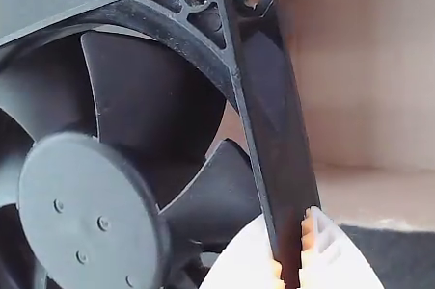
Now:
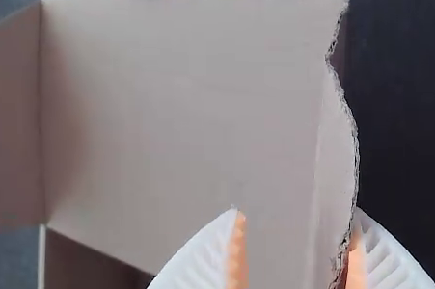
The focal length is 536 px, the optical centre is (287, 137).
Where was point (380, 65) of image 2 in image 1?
out of view
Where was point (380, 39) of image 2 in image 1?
out of view
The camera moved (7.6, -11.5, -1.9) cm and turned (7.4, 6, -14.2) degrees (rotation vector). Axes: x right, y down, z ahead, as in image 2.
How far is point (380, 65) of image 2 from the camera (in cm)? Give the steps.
Same point in image 1: out of view, so can't triangulate
Depth: about 28.4 cm
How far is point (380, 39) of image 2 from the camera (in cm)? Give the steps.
Same point in image 1: out of view, so can't triangulate
Depth: about 28.5 cm
